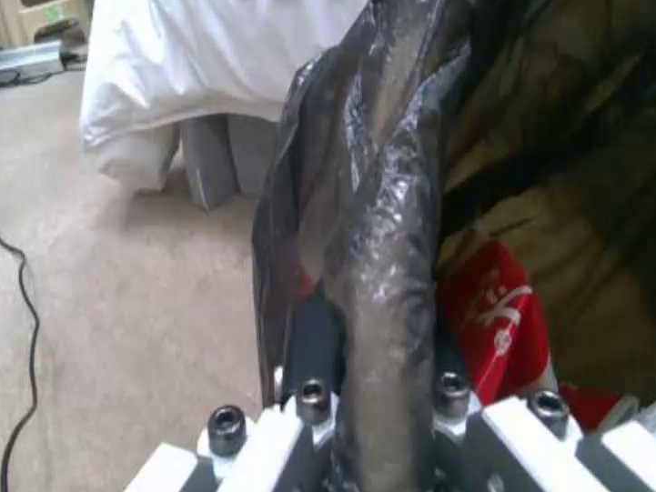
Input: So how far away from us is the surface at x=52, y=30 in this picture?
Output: about 1.787 meters
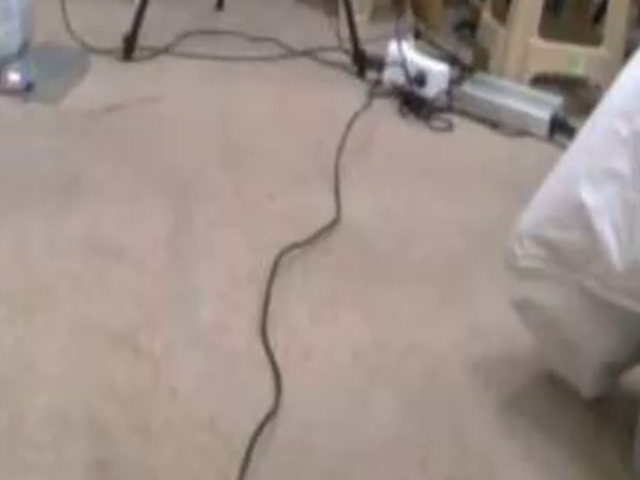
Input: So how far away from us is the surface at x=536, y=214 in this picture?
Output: about 1.001 meters
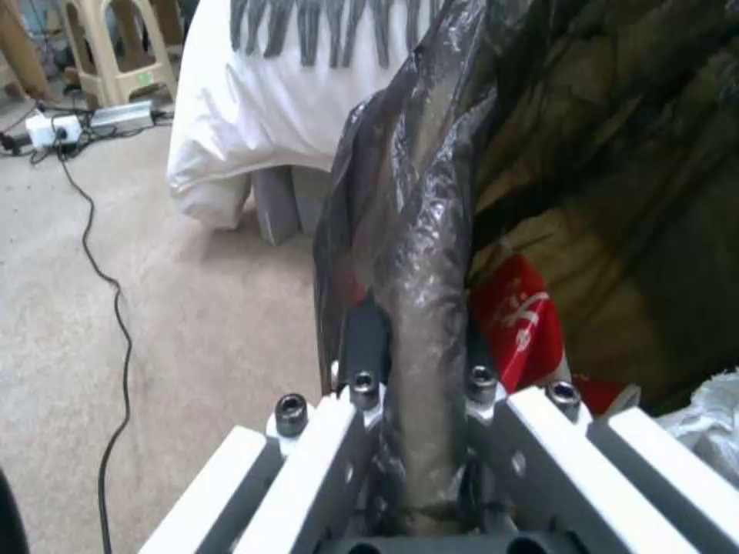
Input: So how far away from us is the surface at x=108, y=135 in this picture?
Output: about 1.653 meters
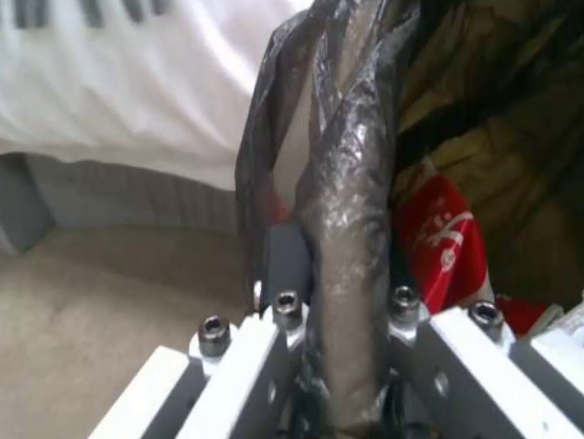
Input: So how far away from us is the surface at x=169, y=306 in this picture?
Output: about 0.678 meters
